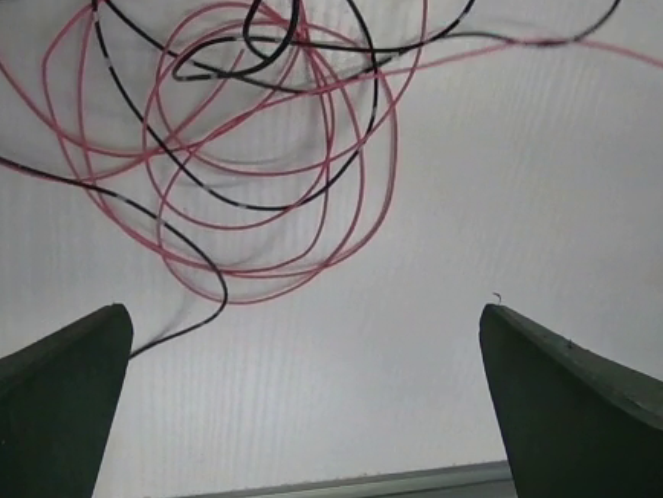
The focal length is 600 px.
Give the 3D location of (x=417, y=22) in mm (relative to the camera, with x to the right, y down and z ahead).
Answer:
(29, -77, 203)

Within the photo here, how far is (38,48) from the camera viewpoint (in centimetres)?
17.0

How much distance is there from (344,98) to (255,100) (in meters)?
0.031

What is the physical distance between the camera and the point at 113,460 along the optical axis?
245 mm

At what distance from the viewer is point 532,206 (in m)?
0.254

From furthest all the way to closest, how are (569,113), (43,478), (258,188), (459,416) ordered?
(459,416), (569,113), (258,188), (43,478)

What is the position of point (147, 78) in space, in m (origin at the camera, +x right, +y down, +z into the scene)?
(-0.057, -0.053, 0.184)

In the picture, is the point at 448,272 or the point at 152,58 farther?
the point at 448,272

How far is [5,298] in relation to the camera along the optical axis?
0.200 m

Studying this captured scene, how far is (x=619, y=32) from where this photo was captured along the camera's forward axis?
0.229 metres

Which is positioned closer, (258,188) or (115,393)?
(115,393)

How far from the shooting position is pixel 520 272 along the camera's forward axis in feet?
0.879

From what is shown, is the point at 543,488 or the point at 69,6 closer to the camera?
the point at 543,488

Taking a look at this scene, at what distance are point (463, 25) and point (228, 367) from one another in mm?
157

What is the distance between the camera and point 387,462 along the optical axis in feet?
0.977

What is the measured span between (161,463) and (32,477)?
0.167 m

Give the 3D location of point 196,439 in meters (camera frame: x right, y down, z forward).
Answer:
(-0.058, 0.081, 0.253)

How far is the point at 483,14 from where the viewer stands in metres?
0.209

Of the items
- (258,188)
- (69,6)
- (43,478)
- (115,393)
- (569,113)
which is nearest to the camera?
(43,478)

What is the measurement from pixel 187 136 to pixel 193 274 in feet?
0.169

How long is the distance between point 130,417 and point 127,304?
5.3 centimetres

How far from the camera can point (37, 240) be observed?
19.5 centimetres
